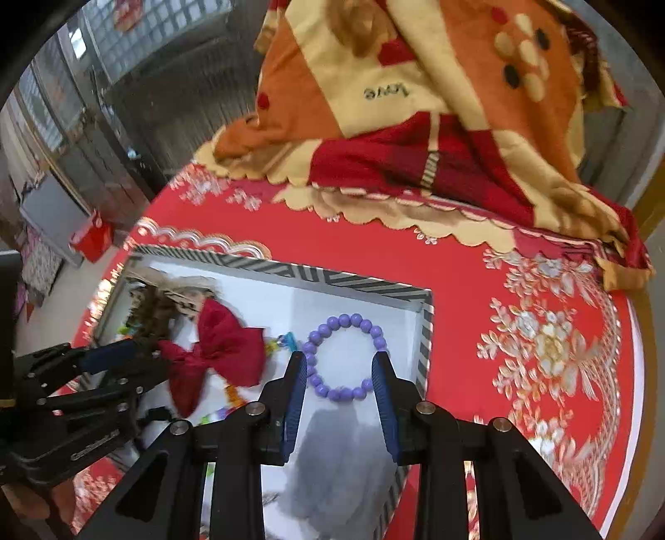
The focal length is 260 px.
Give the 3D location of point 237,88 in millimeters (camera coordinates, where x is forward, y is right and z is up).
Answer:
(449, -242, 513)

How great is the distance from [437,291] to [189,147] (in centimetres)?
90.9

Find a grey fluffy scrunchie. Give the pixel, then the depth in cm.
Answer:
[341,465], 15.4 cm

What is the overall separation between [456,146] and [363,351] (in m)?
0.274

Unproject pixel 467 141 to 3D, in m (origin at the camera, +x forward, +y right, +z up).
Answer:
(0.247, 0.165, 0.192)

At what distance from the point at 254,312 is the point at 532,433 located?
26.7 centimetres

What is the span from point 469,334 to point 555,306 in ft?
0.373

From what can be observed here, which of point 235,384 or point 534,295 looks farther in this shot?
point 534,295

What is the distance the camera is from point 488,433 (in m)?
0.063

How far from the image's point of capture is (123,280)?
0.749 ft

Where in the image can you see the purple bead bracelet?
[345, 320]

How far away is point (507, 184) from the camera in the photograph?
23.3cm

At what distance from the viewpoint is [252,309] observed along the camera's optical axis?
8.62 inches

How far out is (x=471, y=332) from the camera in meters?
0.193

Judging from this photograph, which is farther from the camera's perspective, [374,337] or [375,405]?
[374,337]

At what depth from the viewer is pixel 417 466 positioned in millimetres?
151

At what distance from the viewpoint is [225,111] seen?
521 mm

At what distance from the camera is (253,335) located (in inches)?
7.26

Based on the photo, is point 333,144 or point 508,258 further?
point 333,144
